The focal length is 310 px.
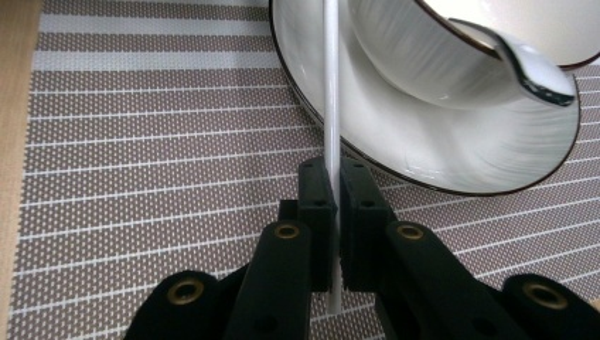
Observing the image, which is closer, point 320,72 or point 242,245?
point 242,245

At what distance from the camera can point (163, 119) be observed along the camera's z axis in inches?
5.65

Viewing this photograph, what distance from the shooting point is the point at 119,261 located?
0.118 meters

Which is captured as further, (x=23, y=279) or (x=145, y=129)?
(x=145, y=129)

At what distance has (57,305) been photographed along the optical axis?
0.357 feet

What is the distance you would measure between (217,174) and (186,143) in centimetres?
2.1

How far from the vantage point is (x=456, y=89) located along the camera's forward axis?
12.2cm

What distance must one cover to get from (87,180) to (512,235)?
0.209m

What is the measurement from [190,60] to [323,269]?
5.16 inches

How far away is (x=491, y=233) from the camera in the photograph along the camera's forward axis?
0.163 meters

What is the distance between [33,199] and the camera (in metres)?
0.119

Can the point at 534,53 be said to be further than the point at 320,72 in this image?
No

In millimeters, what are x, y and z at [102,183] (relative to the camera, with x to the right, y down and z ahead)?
(-82, 6, 127)

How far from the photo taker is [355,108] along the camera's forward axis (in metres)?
0.162

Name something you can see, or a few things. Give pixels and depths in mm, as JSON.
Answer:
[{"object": "long white chopstick", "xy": [330, 85], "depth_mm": 90}, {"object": "dark-rimmed saucer", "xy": [425, 142], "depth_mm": 164}]

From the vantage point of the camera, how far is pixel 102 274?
0.115 meters

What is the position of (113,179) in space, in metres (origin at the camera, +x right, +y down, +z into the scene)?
(-0.078, 0.004, 0.129)

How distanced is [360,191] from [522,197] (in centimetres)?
14.9
